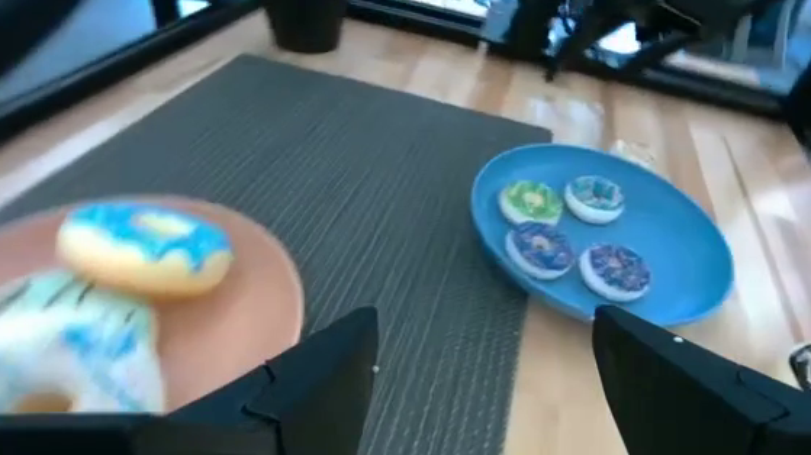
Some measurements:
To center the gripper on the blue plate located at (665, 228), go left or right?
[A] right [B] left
A
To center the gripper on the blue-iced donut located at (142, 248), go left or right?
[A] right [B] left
B
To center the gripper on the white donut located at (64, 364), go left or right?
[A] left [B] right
A
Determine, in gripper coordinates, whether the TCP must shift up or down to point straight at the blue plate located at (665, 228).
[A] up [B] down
B
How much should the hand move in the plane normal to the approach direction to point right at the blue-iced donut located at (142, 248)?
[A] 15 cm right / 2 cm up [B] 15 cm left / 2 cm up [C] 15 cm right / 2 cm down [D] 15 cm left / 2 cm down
D
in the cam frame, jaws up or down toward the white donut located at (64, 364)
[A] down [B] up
A
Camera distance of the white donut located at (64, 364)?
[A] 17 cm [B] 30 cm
A
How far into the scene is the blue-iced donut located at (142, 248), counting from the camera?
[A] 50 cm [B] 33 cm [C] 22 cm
C
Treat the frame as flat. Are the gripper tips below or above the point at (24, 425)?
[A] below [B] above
B
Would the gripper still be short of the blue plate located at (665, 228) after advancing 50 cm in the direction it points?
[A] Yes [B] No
B
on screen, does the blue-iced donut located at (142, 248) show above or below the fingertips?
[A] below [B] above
B
